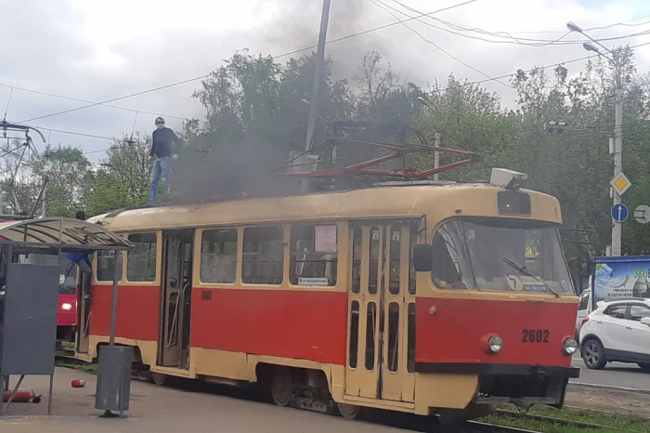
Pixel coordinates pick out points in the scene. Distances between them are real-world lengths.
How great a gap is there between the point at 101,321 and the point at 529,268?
8.31 metres

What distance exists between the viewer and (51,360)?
1034 cm

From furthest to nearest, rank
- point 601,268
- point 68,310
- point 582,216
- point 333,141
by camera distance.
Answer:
point 582,216
point 601,268
point 68,310
point 333,141

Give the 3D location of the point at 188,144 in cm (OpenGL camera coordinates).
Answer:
(-307, 162, -2148)

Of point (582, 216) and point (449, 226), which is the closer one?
point (449, 226)

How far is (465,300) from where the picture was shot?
33.4ft

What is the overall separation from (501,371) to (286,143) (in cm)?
919

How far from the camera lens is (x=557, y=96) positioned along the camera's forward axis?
42469 mm

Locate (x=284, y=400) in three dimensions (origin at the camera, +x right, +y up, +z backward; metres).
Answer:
(-0.53, -2.43, -12.60)

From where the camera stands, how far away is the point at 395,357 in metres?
10.5

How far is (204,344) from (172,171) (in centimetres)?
770

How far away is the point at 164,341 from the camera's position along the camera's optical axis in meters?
14.5

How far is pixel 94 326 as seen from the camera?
1644cm

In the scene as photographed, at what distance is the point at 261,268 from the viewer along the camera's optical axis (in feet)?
41.3

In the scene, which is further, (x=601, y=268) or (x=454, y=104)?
(x=454, y=104)

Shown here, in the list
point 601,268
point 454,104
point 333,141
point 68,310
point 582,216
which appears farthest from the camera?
point 454,104

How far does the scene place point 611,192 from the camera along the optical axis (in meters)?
28.4

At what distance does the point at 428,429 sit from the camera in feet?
38.2

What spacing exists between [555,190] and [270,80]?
58.9 ft

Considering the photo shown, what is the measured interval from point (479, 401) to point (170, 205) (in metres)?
6.87

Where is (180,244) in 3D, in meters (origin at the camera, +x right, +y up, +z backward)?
(-2.21, -0.43, -14.59)

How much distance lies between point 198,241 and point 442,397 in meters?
5.19

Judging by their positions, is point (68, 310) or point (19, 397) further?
point (68, 310)
